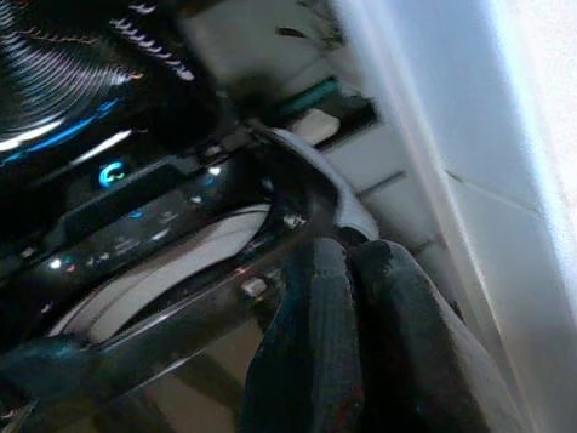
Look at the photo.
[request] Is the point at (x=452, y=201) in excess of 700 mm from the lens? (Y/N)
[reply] N
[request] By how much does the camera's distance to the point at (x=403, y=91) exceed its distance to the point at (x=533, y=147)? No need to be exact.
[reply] 119 mm
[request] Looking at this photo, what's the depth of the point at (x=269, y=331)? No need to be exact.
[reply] 71 mm
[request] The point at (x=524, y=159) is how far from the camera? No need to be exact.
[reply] 272 mm
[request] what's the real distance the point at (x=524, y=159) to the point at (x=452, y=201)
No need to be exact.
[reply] 139 mm
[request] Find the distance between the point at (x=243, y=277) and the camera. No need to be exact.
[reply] 470 mm
